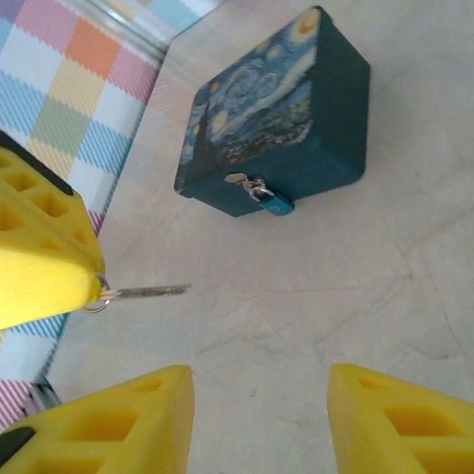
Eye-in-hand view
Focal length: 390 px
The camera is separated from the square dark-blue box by 29 cm.
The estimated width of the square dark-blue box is 20 cm.
